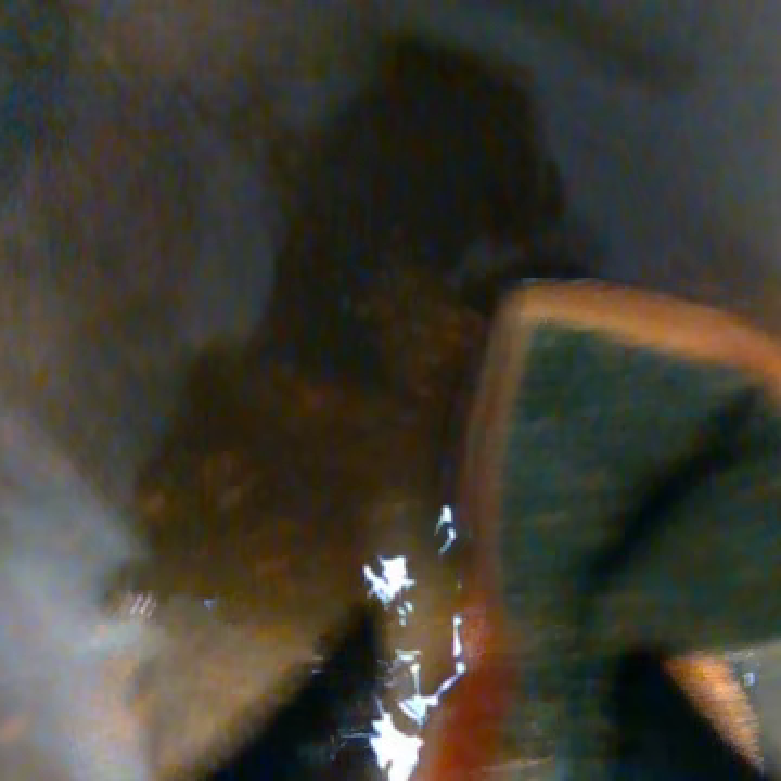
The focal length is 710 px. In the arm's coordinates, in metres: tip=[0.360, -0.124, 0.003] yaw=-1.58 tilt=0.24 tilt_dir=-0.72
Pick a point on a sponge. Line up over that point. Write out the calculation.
Sponge: pixel (703, 500)
Spot straight below the gripper: (484, 641)
Error right in the image ≈ 0.026 m
Error up in the image ≈ 0.022 m
Image right, in the arm's axes = (cos(yaw), sin(yaw)) = (cos(-1.58), sin(-1.58)) = (-0.009, -1.000)
Image up, in the arm's axes = (-sin(yaw), cos(yaw)) = (1.000, -0.009)
Move = error right × image right + error up × image up = 0.026 × (-0.009, -1.000) + 0.022 × (1.000, -0.009) = (0.022, -0.026) m
Goal = tip + move = (0.360, -0.124) + (0.022, -0.026) = (0.382, -0.150) m
Distance to move = √(0.022² + (-0.026)²) = 0.034 m
Lined up before the move (within 0.02 m)? 0.034 ≥ 0.02, so no
